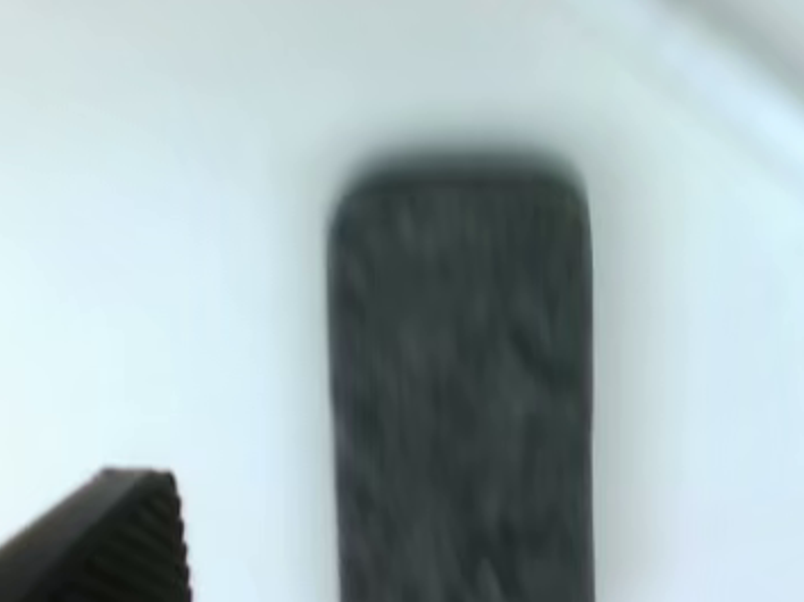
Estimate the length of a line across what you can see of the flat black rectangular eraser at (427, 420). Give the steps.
True size ≈ 5.0 cm
Opposite edges: (333, 421), (592, 419)
Size in the image = √((592 − 333)² + (421 − 419)²) = 259 px
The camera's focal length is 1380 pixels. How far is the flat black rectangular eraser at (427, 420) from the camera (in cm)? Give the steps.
Depth = focal length × true size ÷ size in the image = 1380 × 5.0 ÷ 259 = 26.6 cm
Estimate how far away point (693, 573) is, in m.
0.297
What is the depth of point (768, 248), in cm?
28.0
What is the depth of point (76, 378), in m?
0.281
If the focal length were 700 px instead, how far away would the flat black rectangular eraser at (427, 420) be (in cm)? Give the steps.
Depth = focal length × true size ÷ size in the image = 700 × 5.0 ÷ 259 = 13.5 cm
